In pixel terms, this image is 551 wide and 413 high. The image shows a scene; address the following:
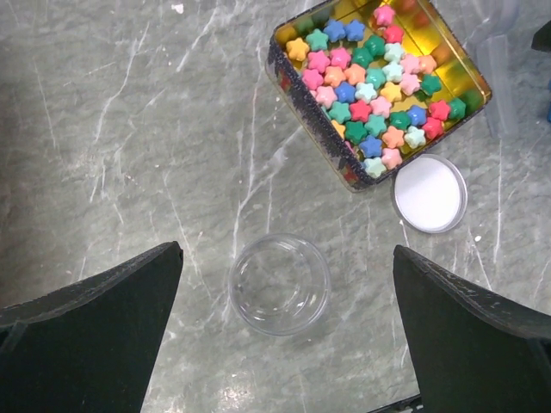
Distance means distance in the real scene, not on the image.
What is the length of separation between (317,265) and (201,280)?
0.111 metres

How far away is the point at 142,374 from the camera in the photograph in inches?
4.63

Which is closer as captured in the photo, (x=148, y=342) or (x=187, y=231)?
(x=148, y=342)

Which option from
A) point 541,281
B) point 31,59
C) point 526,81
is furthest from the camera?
point 526,81

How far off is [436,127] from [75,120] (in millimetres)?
357

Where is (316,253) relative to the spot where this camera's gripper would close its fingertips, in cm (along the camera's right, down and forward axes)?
(3.7, 2.8, 21.5)

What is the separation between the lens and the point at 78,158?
0.348 metres

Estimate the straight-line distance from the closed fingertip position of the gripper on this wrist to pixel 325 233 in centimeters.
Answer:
22.5

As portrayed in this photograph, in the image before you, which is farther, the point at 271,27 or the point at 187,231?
the point at 271,27

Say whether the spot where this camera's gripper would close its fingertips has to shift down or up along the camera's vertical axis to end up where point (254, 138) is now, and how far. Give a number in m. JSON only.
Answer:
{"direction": "up", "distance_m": 0.086}

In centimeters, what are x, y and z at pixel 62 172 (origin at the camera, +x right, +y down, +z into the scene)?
(-19.0, -3.0, 34.4)

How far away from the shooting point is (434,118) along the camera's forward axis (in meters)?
0.389

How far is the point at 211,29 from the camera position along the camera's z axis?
38.6 cm

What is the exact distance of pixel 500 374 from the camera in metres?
0.066

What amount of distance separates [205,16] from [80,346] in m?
0.379

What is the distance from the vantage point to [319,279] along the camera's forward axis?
362 mm

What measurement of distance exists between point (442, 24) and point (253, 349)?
37.3 centimetres

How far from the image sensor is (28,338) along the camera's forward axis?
0.069 m

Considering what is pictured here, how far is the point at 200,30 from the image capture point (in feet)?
1.259

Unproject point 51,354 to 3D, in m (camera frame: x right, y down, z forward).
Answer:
(-0.044, 0.029, 0.076)

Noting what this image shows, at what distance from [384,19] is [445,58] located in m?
0.080

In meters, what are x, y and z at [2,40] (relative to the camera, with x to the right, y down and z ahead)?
(-0.249, -0.152, 0.355)

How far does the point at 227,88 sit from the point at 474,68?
0.825 ft

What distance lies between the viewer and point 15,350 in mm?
66

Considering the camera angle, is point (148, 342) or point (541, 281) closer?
point (148, 342)

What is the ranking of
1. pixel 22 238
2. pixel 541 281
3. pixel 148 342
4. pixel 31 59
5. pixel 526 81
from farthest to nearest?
pixel 526 81
pixel 541 281
pixel 31 59
pixel 22 238
pixel 148 342

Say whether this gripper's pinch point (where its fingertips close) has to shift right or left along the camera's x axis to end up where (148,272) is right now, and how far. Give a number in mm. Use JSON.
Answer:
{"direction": "left", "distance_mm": 44}
